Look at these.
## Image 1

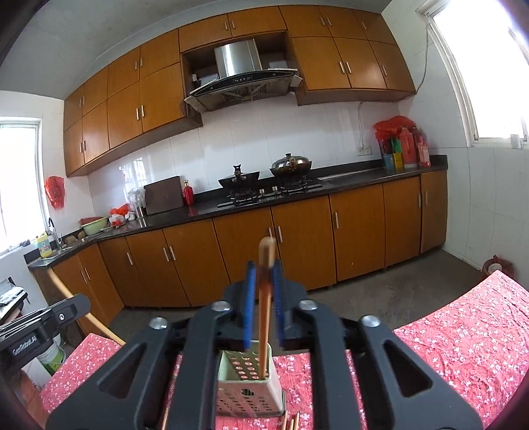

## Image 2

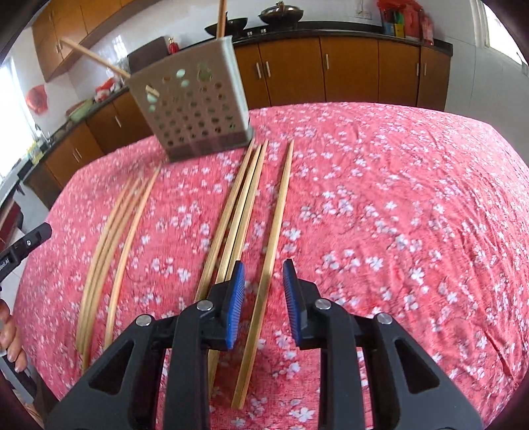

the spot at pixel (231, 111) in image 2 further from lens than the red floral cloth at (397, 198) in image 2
yes

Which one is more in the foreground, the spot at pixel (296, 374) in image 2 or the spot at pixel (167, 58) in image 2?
The spot at pixel (296, 374) in image 2 is in front.

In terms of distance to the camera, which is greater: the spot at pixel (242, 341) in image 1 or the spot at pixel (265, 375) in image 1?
The spot at pixel (265, 375) in image 1 is the more distant one.

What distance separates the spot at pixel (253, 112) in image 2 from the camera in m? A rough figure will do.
About 0.3 m.

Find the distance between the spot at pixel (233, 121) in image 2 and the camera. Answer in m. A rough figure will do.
About 0.2 m from the camera.

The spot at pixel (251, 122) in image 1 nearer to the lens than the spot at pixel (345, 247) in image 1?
no

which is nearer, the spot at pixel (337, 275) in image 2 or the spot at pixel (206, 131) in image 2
That would be the spot at pixel (337, 275) in image 2.

